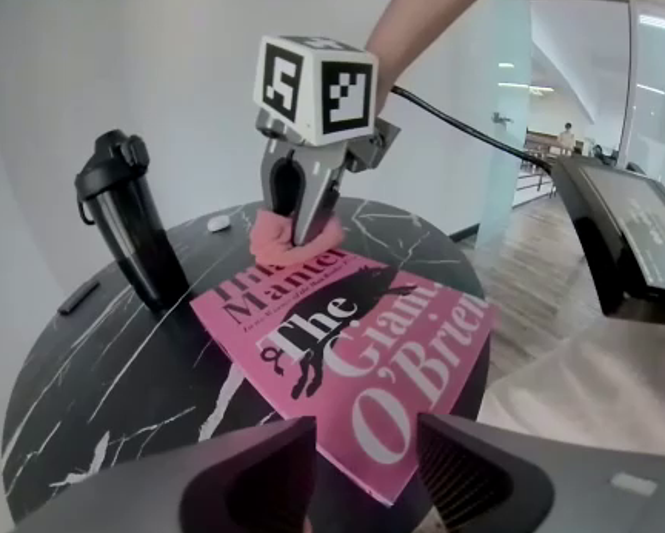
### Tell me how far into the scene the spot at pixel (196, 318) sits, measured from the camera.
~24.8 cm

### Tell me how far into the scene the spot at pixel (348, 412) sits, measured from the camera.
~10.8 cm

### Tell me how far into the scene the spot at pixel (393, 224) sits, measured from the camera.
~40.2 cm

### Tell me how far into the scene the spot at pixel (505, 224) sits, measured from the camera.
~171.6 cm

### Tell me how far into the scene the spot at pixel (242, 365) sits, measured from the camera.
~14.6 cm

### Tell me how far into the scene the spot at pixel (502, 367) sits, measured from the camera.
~73.3 cm

